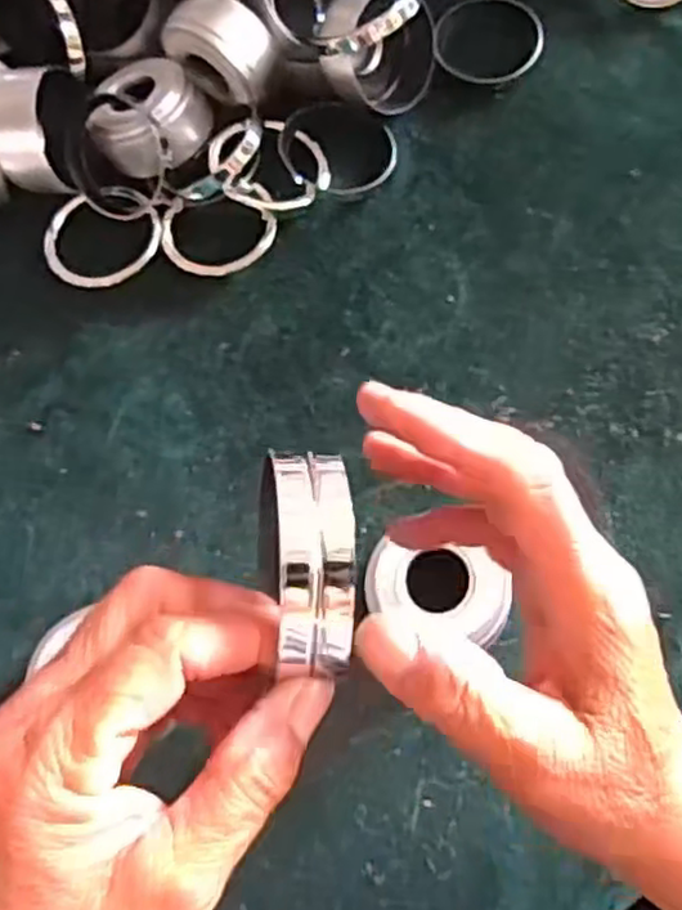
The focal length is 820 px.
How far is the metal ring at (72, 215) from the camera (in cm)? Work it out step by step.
Edges: (42, 240), (163, 240)
Actual size ≈ 7.0 cm
Size in pixels = 163 - 42 = 121 px
Depth = focal length · actual size / size in pixels = 820 · 7.0 / 121 = 47.4 cm
